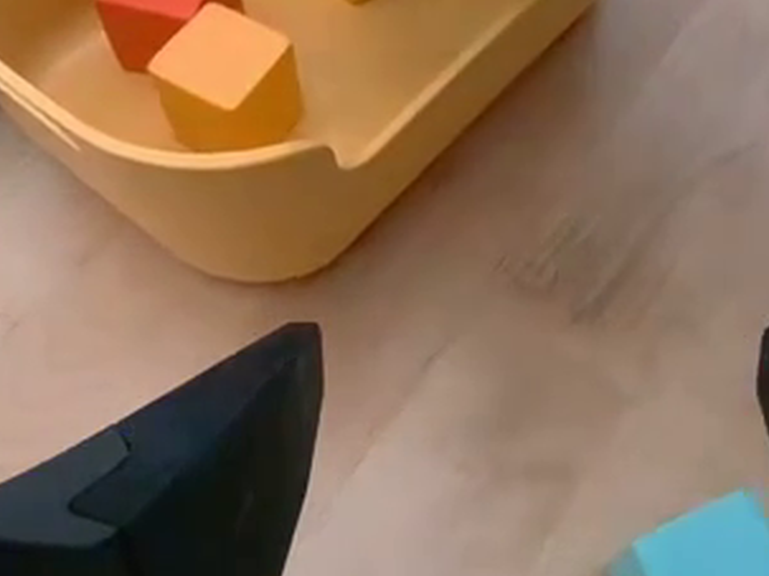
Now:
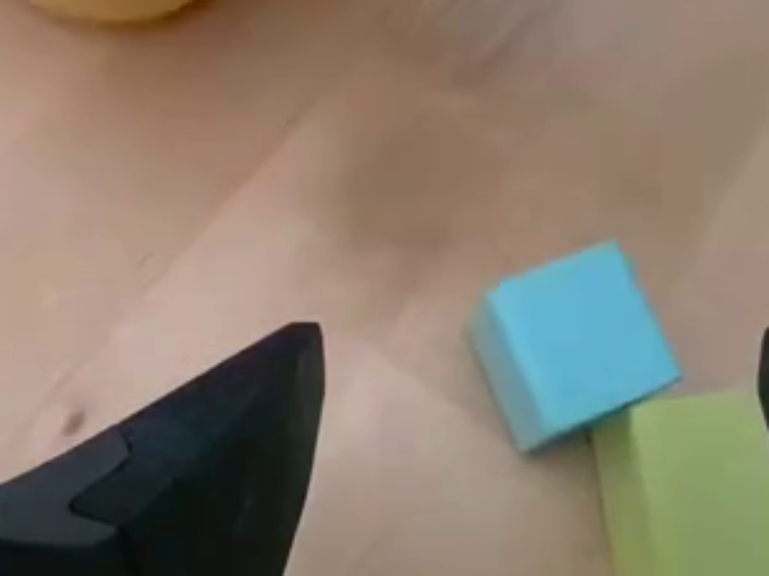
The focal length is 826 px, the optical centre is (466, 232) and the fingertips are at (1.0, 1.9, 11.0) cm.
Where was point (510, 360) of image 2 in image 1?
out of view
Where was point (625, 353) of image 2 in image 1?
out of view
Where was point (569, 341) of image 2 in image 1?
out of view
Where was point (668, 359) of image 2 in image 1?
out of view
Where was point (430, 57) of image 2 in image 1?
[546, 299]
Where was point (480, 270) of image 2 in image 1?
[612, 505]
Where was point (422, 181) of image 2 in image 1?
[551, 418]
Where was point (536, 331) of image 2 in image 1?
out of view
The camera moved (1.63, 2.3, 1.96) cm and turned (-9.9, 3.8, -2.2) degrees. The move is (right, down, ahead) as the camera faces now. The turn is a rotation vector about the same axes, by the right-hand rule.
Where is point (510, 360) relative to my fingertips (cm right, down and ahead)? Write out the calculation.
Match in image 1: out of view, so can't triangulate
Estimated depth ≈ 15.8 cm
Right of the camera = (x − centre x) × depth / focal length = (510 − 466) × 15.8 / 826 = 0.8 cm
Down from the camera = (y − centre y) × depth / focal length = (360 − 232) × 15.8 / 826 = 2.4 cm
Offset = (right, down, depth) − fingertips = (0.8, 2.4, 15.8) − (1.0, 1.9, 11.0) = (-0.2, 0.5, 4.8) cm
Between the fingers? no
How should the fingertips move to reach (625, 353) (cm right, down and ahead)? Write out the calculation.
Match in image 1: out of view, so can't triangulate
Estimated depth ≈ 15.5 cm
Right of the camera = (x − centre x) × depth / focal length = (625 − 466) × 15.5 / 826 = 3.0 cm
Down from the camera = (y − centre y) × depth / focal length = (353 − 232) × 15.5 / 826 = 2.3 cm
Offset = (right, down, depth) − fingertips = (3.0, 2.3, 15.5) − (1.0, 1.9, 11.0) = (2.0, 0.4, 4.5) cm
Between the fingers? no
